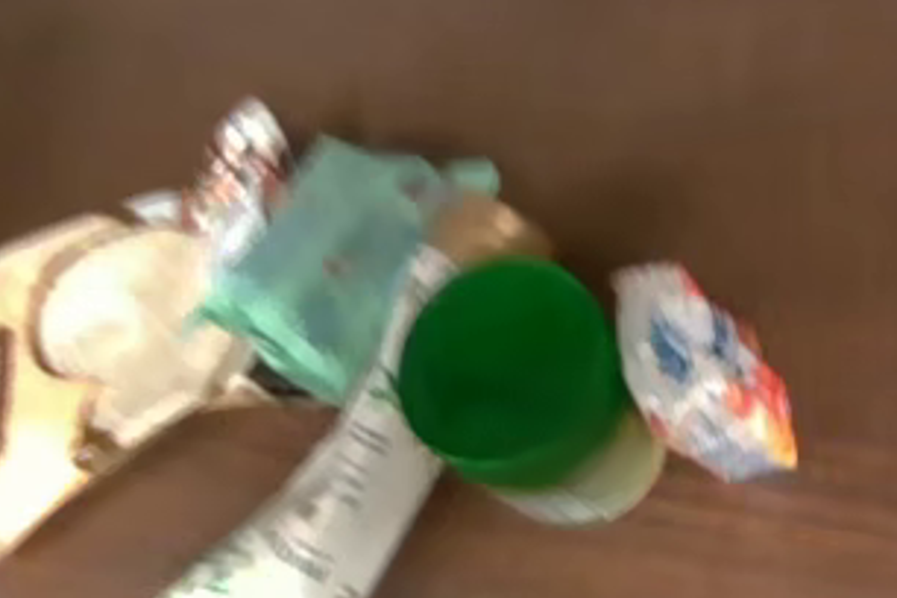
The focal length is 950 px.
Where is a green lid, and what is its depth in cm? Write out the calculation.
Pixel: (511, 385)
Edge pixels: (436, 453), (593, 296)
Span in the image = sqrt((593 - 436)^2 + (453 - 296)^2) = 222 px
Physical span: about 6.4 cm
Depth = focal length * physical span / span in the image = 950 * 6.4 / 222 = 27.4 cm
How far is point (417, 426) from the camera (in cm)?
27.8
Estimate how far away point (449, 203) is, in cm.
35.4
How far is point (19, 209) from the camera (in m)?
0.542
